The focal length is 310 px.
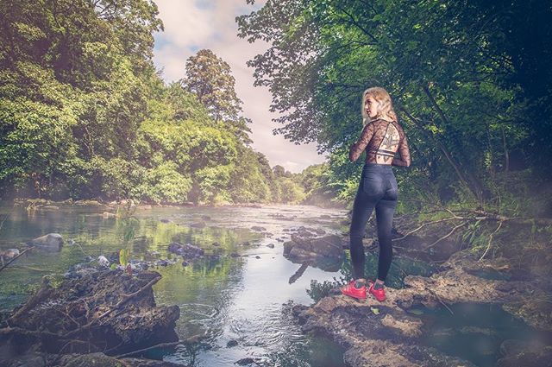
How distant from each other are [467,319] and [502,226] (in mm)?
4424

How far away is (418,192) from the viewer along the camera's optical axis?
14.9 m

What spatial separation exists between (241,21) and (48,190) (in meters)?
19.2

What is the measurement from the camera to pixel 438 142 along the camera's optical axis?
1023 cm

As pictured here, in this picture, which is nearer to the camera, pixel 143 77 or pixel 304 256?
pixel 304 256

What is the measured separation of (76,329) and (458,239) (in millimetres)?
10828

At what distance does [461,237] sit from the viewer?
1080 centimetres

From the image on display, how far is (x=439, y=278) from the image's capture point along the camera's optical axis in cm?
729

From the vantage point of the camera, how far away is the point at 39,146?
1756cm

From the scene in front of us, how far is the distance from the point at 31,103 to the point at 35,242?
1092 centimetres

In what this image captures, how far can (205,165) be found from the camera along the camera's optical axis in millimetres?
42094

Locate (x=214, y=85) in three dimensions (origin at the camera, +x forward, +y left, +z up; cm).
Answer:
(5359, 1075, 1714)

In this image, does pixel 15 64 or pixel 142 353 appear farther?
pixel 15 64

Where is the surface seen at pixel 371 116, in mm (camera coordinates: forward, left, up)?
(3982, -1234, 871)

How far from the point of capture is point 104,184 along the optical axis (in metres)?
25.7

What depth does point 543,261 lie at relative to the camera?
745 cm

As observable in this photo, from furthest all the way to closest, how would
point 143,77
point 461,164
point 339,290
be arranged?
point 143,77 → point 461,164 → point 339,290

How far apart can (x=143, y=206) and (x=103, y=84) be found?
12.6 m

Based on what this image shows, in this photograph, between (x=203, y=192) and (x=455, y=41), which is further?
(x=203, y=192)

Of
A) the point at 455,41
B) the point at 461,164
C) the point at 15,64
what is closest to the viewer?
the point at 455,41

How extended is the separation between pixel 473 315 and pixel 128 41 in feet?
106

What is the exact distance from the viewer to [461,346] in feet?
15.5

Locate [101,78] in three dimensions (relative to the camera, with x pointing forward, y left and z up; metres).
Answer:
(23.23, 13.20, 7.95)
